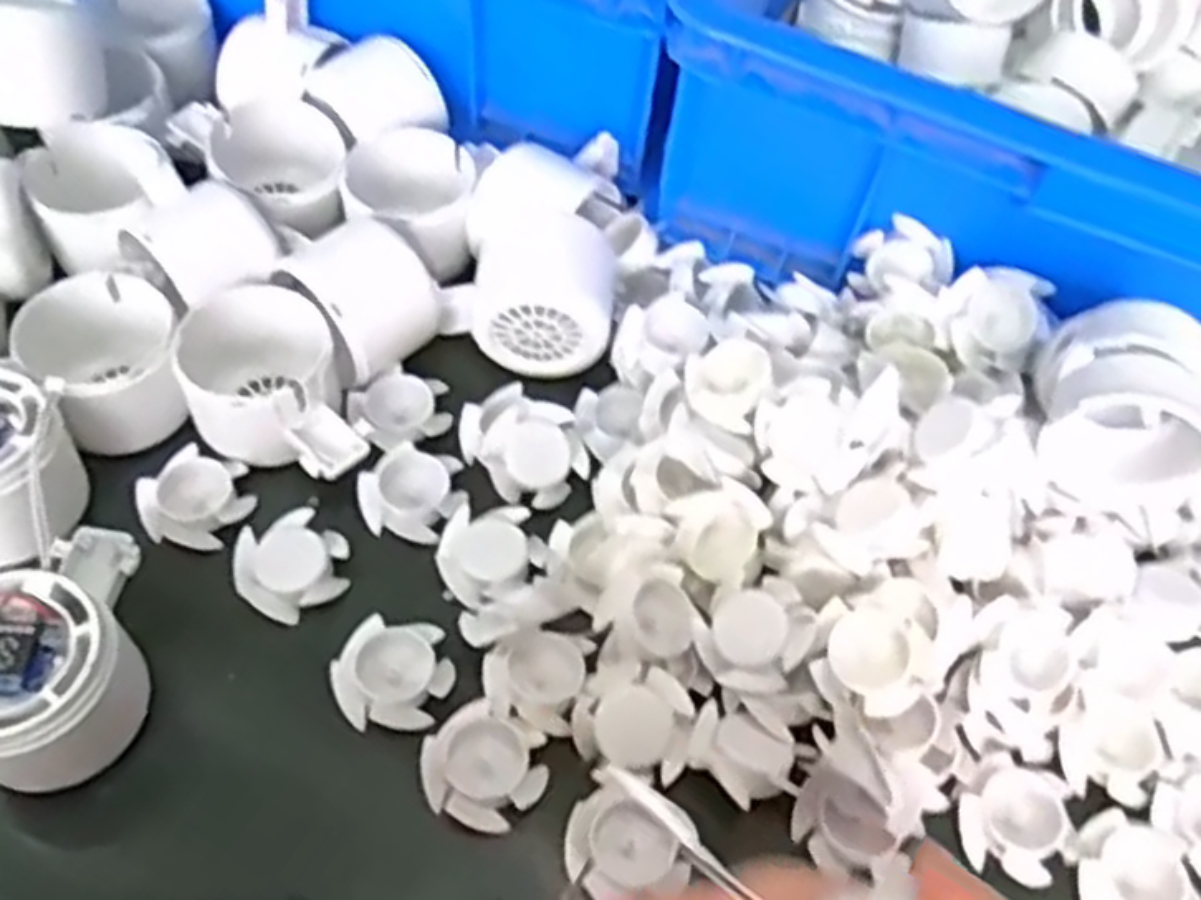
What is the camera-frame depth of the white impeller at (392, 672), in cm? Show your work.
Edges: (328, 672), (455, 672)
Physical span across the line of sight: about 4.5 cm
Span in pixels = 455 - 328 = 127 px
Focal length: about 1080 px
Depth = focal length * physical span / span in pixels = 1080 * 4.5 / 127 = 38.3 cm
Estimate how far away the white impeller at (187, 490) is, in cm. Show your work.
Edges: (134, 498), (257, 498)
Physical span across the line of sight: about 4.8 cm
Span in pixels = 257 - 134 = 123 px
Depth = focal length * physical span / span in pixels = 1080 * 4.8 / 123 = 42.1 cm
